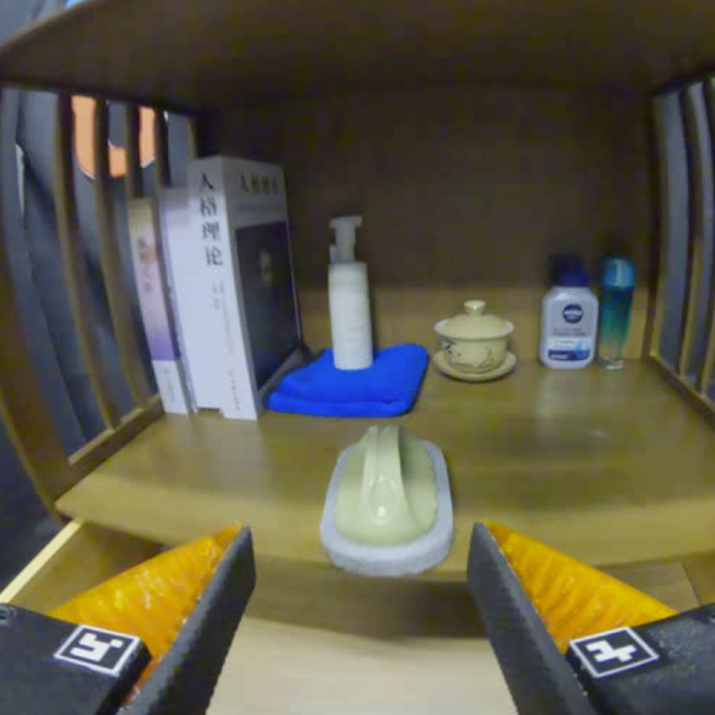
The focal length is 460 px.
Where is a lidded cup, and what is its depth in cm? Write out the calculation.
Pixel: (473, 340)
Edges: (437, 337), (511, 344)
Size in pixels = √((511 − 437)² + (344 − 337)²) = 74 px
Actual size ≈ 7.6 cm
Depth = focal length × actual size ÷ size in pixels = 460 × 7.6 ÷ 74 = 47.2 cm
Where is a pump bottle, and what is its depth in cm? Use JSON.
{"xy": [348, 302], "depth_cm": 48.9}
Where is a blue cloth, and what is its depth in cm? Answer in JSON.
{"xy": [348, 386], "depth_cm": 43.2}
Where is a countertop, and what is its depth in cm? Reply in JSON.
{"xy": [587, 460], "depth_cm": 30.8}
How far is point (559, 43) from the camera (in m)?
0.265
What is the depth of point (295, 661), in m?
0.260
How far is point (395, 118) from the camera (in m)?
0.453
